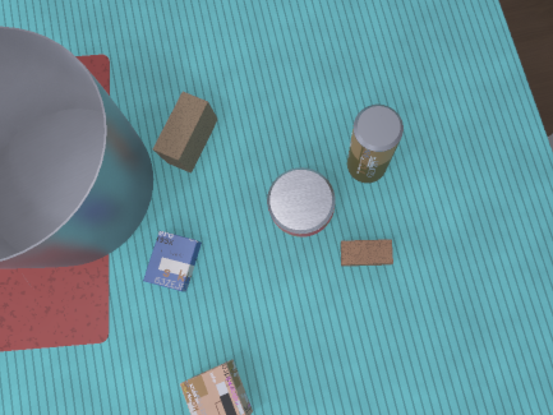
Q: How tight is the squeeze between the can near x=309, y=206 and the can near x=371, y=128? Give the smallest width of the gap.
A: 3.3 cm
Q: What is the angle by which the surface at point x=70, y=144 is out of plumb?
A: 90°
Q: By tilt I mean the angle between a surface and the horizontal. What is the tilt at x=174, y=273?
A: 0°
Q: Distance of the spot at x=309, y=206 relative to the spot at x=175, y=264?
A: 18.1 cm
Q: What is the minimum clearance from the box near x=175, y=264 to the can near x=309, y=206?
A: 9.6 cm
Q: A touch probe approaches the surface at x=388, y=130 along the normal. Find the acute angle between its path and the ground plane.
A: 90°
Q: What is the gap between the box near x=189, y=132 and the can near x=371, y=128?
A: 18.4 cm
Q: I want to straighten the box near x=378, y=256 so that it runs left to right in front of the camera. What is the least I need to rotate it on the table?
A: 0°
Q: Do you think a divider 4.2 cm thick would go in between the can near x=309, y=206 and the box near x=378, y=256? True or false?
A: false
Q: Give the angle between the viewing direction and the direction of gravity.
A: 13°
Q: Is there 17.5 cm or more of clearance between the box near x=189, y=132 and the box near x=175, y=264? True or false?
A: false
